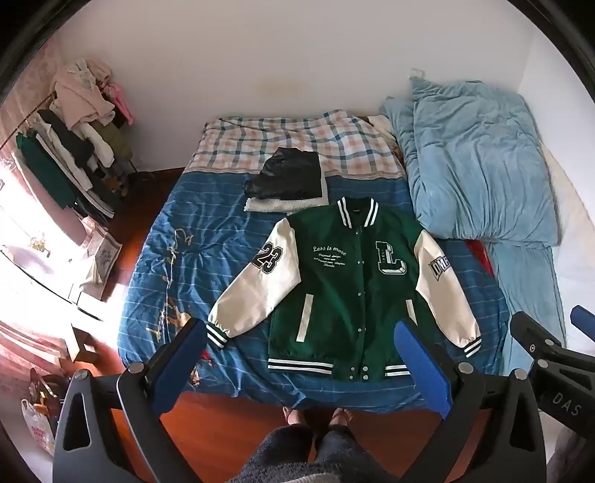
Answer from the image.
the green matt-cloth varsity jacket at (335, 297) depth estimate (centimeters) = 70
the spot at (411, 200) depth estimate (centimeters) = 86
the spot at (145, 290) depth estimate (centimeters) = 71
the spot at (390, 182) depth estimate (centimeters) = 91
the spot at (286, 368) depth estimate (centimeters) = 58
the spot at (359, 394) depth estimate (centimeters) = 56
